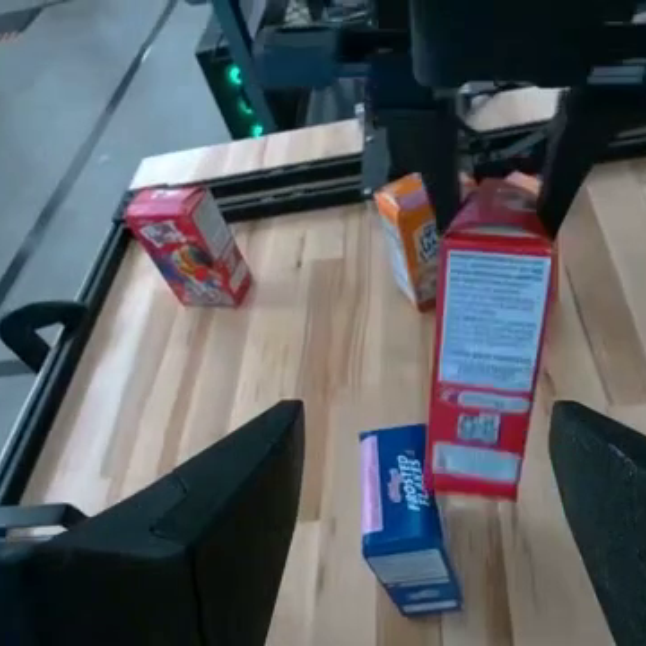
If this image were displayed mirrored, would the pink-red cereal box located at column 490, row 361 show up on the left or right half? Left
Would rotating the camera to the left push the pink-red cereal box located at column 490, row 361 further from the centre of view? Yes
